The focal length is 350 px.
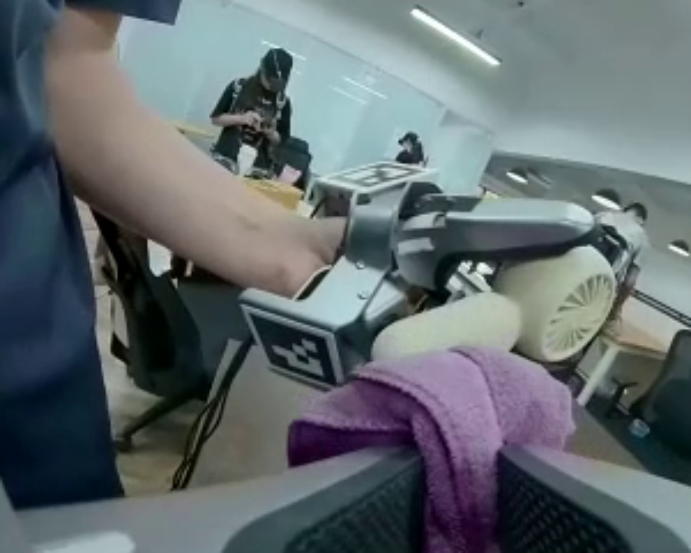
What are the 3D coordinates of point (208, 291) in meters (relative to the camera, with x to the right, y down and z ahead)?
(-0.520, 0.055, 1.366)

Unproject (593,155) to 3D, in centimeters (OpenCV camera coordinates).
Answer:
(270.6, -143.1, 311.8)

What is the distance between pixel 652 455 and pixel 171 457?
1.988m

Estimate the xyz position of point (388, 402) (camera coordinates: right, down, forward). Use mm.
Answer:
(11, 37, 100)

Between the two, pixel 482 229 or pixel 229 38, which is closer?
pixel 482 229

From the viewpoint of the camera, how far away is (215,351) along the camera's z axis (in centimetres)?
109.0

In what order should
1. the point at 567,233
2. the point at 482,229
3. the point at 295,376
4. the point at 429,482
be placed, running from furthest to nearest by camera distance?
the point at 295,376
the point at 482,229
the point at 567,233
the point at 429,482

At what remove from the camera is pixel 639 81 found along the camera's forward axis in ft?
8.289

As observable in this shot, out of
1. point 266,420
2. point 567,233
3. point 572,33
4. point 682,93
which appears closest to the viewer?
point 567,233

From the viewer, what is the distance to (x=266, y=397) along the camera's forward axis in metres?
0.502

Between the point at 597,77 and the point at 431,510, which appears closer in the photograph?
the point at 431,510

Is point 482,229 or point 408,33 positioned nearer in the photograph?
point 482,229

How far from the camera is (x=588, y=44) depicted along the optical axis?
3017 mm

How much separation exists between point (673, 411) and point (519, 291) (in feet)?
6.268

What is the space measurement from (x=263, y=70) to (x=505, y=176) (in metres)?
4.611

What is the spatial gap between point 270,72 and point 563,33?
11.803 feet

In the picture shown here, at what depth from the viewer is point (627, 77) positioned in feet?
8.774

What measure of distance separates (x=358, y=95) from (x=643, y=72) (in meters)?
3.582

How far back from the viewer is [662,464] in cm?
97.2

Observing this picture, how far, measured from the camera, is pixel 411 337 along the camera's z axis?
0.491 feet

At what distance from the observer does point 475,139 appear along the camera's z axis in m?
4.966

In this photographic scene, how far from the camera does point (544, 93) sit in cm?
407.1

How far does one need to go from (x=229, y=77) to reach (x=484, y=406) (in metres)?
5.109
